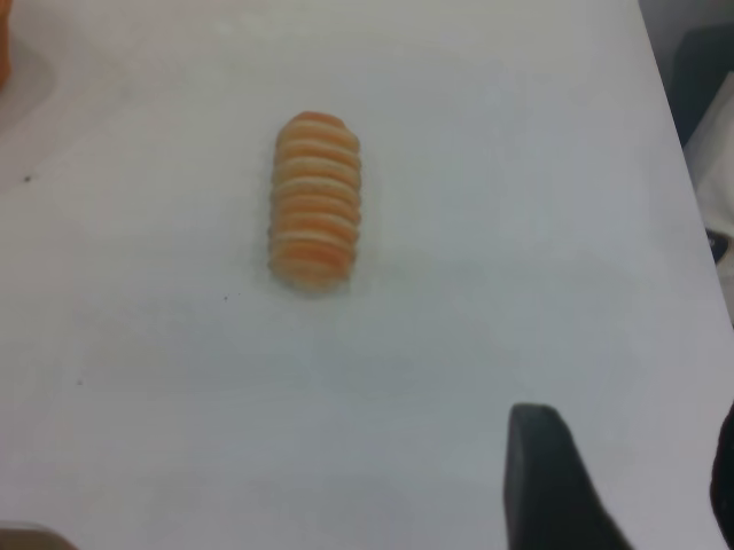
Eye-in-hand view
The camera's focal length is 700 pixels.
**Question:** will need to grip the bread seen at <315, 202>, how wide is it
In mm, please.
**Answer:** 63mm

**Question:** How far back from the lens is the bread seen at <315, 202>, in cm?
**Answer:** 46.8cm

